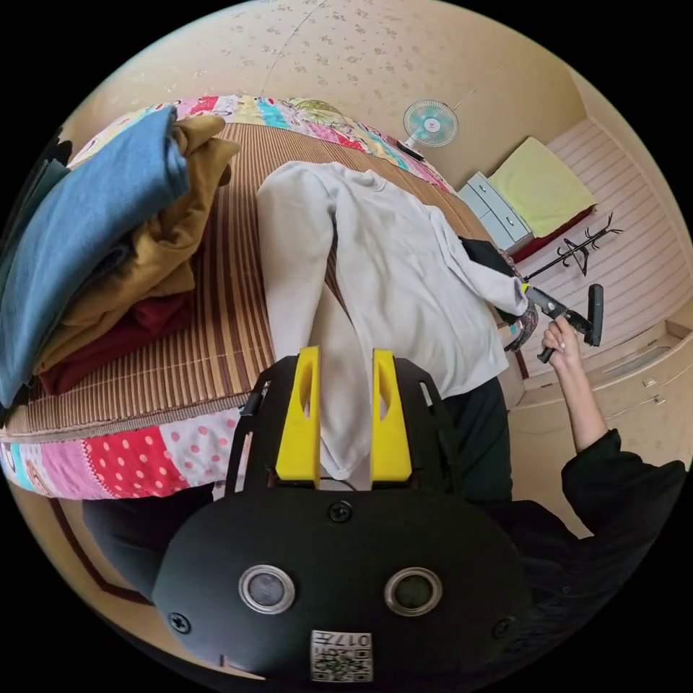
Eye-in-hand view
(1) What's the depth of the striped bed mat at (231,310) in this frame?
Solution: 279 mm.
(2) What's the depth of the spot at (201,421) in this frame?
Solution: 218 mm.
(3) What's the depth of the spot at (232,419) in this frame?
Solution: 242 mm.
(4) What's the depth of the spot at (334,256) in this frame?
Solution: 380 mm.
(5) What's the depth of the spot at (503,236) in this frame?
Solution: 2000 mm.
(6) What's the depth of the spot at (185,286) in this frame?
Solution: 174 mm.
(7) Could you estimate how far the spot at (216,375) is from the camera?
Solution: 243 mm.
